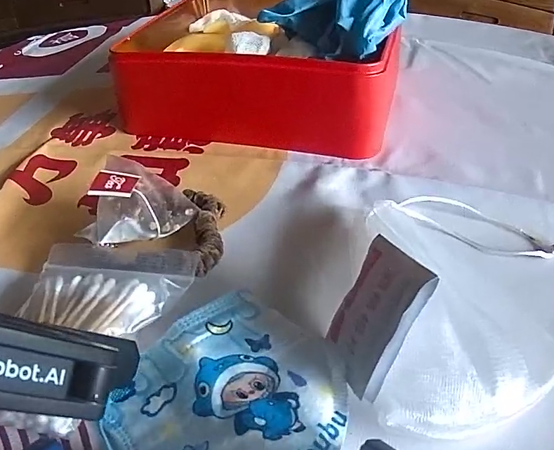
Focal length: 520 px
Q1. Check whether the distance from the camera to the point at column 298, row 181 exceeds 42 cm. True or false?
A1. false

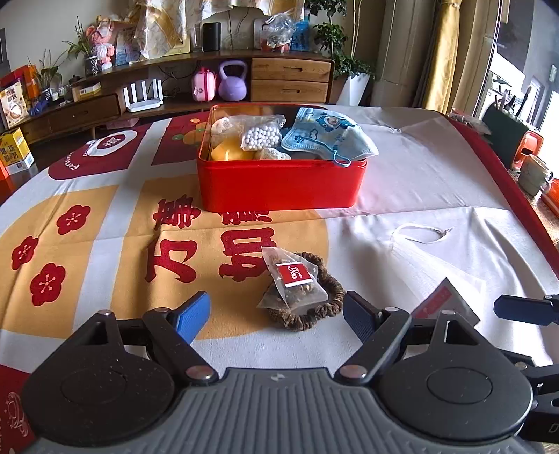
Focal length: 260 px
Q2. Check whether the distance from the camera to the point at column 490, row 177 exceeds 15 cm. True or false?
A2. true

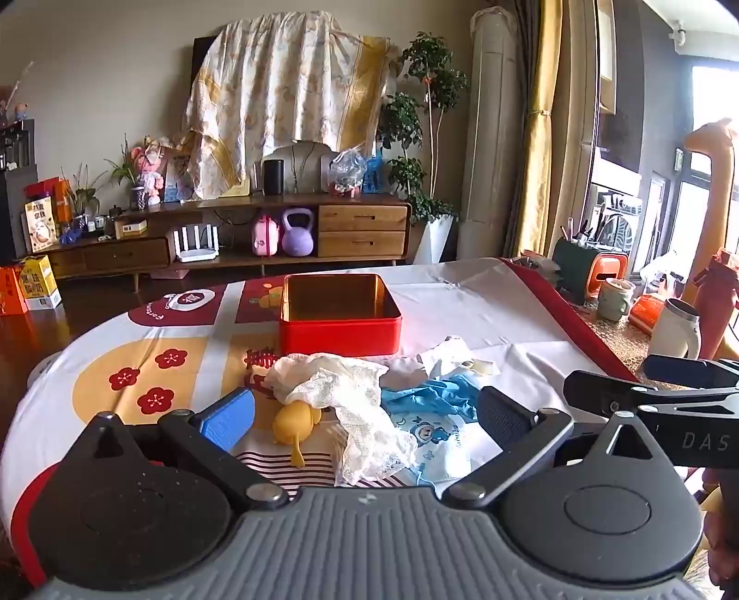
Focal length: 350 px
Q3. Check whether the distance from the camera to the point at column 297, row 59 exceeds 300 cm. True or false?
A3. false

